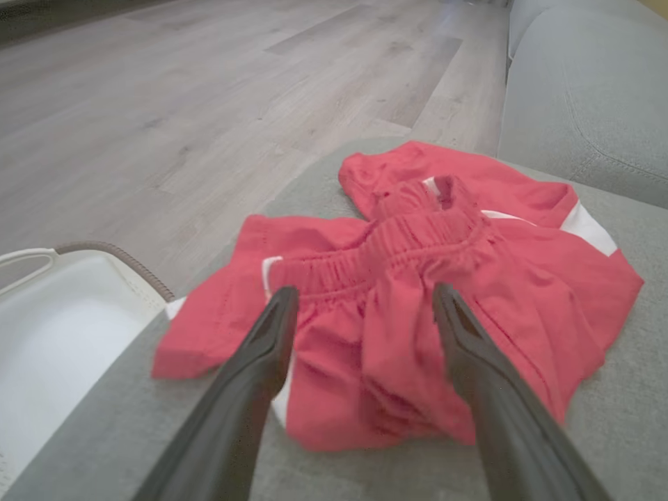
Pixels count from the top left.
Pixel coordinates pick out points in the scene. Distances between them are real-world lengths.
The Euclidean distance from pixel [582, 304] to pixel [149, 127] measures 42.9 inches.
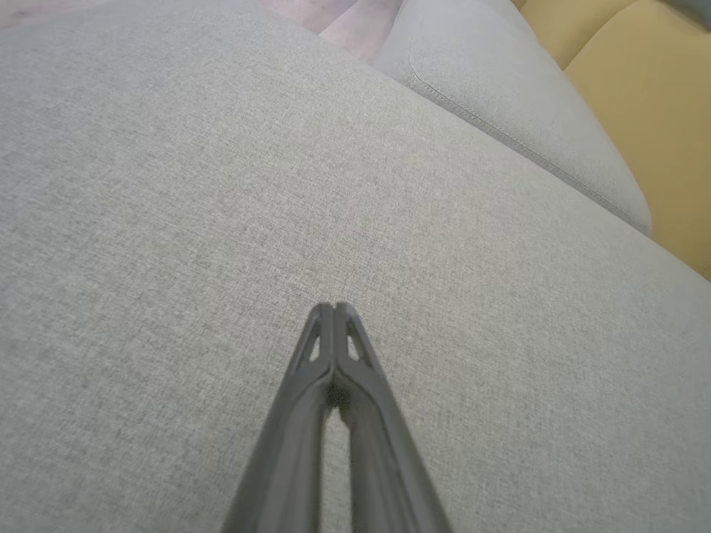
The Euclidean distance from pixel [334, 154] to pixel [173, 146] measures 3.6 inches.
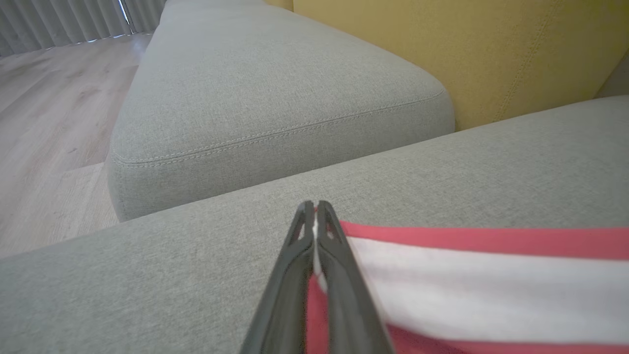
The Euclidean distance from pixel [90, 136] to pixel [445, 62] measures 50.0 inches.
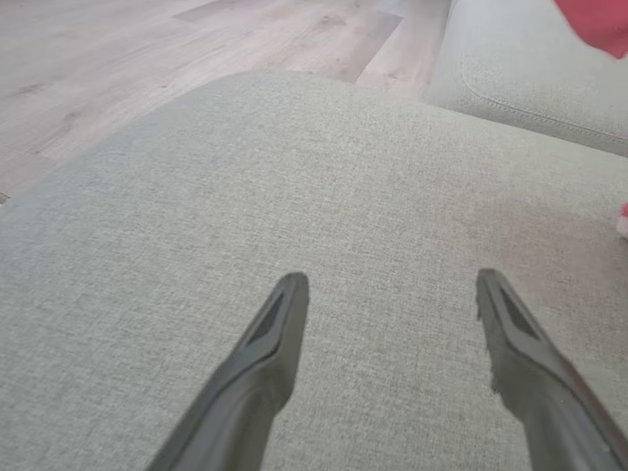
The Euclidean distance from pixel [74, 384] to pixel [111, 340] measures 0.8 inches.
